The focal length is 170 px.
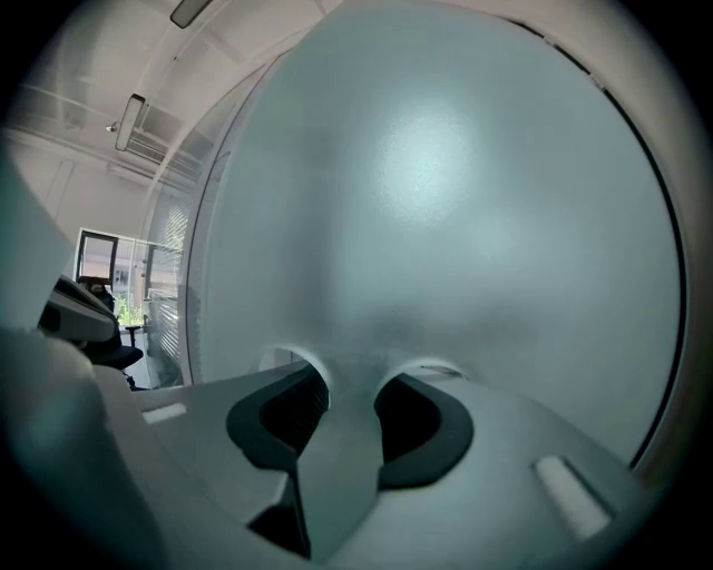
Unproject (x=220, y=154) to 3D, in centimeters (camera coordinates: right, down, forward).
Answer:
(-41.9, -38.7, 36.0)

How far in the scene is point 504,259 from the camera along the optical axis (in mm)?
150

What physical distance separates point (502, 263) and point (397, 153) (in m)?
0.193

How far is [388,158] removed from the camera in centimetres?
19.9

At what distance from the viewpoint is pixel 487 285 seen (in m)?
0.144

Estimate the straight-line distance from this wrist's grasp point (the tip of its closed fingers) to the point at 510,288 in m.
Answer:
0.188

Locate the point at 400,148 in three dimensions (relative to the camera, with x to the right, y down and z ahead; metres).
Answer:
(0.062, -0.181, 0.194)

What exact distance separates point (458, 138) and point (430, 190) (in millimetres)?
102

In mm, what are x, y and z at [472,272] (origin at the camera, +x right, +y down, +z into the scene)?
(115, -7, 146)

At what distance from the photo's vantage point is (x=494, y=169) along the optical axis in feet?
0.512

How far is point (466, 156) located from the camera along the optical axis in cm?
16.8

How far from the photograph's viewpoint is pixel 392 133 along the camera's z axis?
0.198m

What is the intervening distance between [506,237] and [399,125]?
21.7cm

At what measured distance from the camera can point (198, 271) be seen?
0.984 ft

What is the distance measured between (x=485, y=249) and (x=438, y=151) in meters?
0.143

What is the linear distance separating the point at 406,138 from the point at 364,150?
0.204 ft

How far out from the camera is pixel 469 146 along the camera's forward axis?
0.166 m

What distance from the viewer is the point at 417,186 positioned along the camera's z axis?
18.7cm

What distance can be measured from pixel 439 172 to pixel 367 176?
0.310ft
